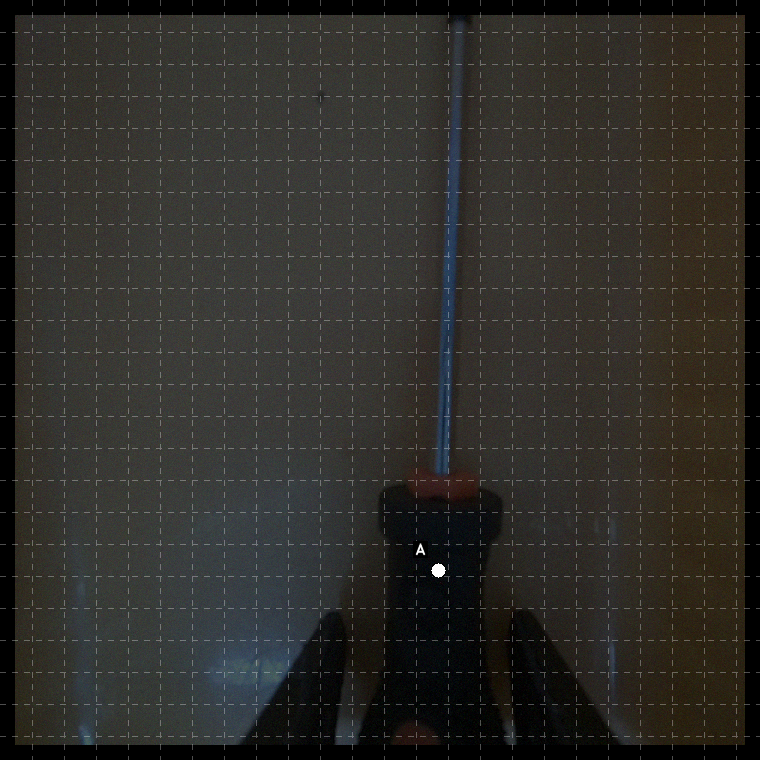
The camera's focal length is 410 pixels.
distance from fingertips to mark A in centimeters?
The distance from the fingertips to mark A is 2.1 centimeters.
